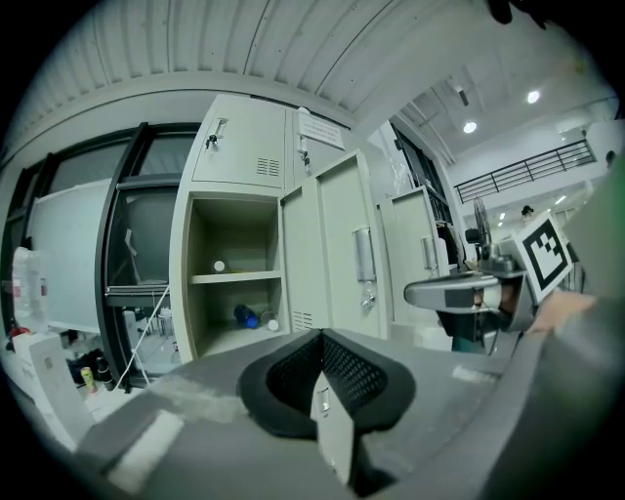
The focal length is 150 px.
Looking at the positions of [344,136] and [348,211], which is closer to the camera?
[348,211]

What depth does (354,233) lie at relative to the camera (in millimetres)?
246

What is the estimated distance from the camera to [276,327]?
1.509 feet

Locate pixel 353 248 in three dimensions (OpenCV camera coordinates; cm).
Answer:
(6.5, -0.6, 25.0)

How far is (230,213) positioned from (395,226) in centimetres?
56.0

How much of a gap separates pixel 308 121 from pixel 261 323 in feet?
2.855

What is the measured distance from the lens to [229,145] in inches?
13.86

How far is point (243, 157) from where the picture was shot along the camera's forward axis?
1.209 ft

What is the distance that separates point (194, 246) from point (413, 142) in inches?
221.34

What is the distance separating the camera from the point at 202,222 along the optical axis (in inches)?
19.08

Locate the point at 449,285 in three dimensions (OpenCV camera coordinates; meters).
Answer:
(0.135, 0.034, 0.116)

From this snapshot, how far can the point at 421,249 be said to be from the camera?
1.260ft

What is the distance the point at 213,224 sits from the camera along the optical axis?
554 millimetres

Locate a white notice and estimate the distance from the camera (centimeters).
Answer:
[319, 130], 53.0 centimeters

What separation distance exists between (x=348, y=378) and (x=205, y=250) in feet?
2.340

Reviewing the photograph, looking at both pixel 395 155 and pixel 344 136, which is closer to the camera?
pixel 344 136

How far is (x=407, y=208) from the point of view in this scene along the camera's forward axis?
41.2cm

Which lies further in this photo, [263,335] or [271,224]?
[271,224]
